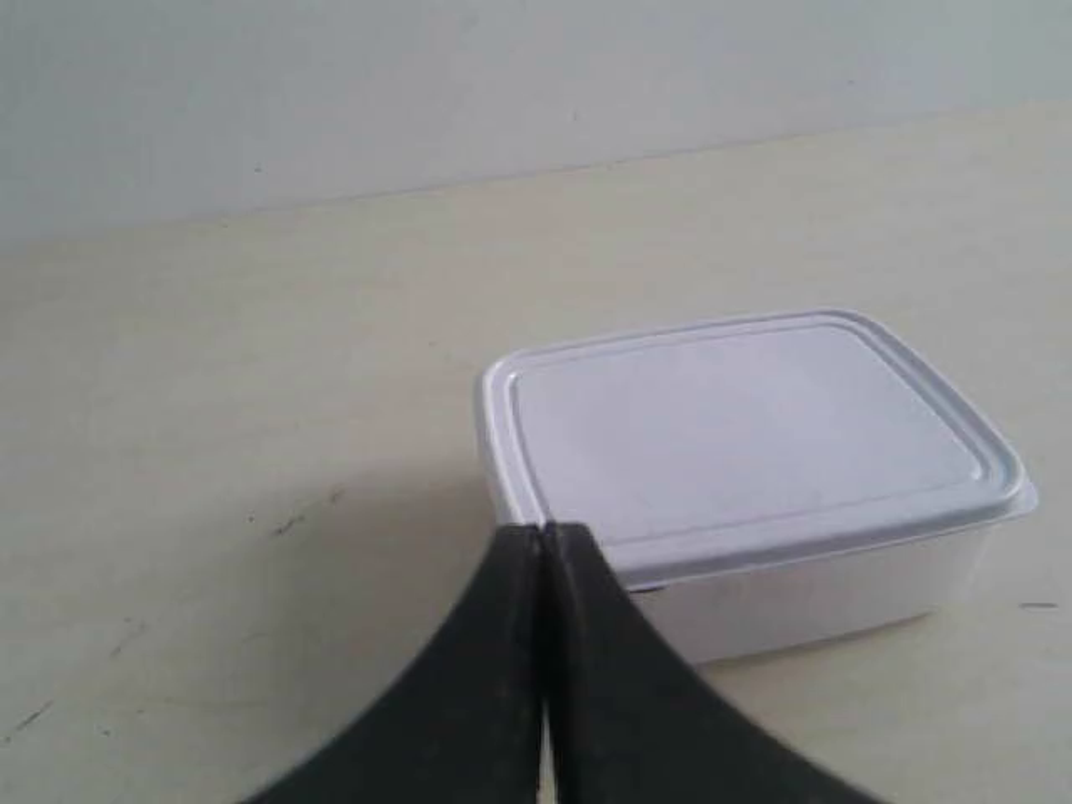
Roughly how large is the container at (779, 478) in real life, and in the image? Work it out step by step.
Actual size ≈ 18.1 cm
Edge pixels: (511, 522), (1006, 443)
Size in pixels = √((1006 − 511)² + (522 − 443)²) = 501 px
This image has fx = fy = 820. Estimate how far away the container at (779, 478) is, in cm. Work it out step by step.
Depth = focal length × actual size ÷ size in pixels = 820 × 18.1 ÷ 501 = 29.6 cm
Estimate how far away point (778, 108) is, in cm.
69.9
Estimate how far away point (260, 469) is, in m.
0.40
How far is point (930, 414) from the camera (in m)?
0.32
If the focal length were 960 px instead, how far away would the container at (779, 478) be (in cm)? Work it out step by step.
Depth = focal length × actual size ÷ size in pixels = 960 × 18.1 ÷ 501 = 34.7 cm
